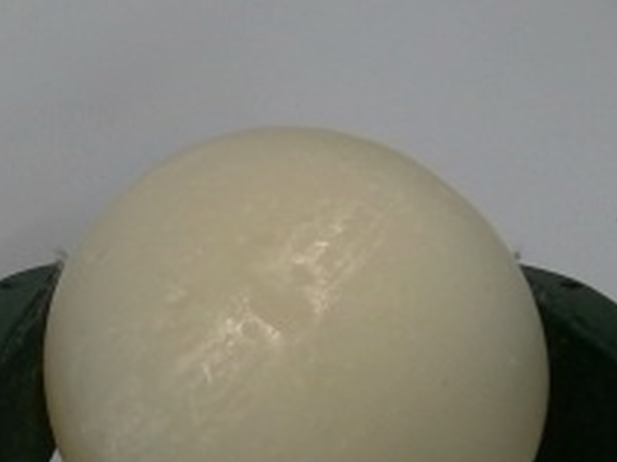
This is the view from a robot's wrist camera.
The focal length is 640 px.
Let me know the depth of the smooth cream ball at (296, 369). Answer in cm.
6.3
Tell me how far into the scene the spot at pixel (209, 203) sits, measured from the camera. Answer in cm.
7.1
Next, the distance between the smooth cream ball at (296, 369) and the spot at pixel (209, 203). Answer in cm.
2.1
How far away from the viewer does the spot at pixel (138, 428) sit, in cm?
6.0
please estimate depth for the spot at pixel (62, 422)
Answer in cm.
6.5
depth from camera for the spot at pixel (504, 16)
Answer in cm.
20.7
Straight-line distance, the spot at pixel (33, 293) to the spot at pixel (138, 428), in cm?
3.1
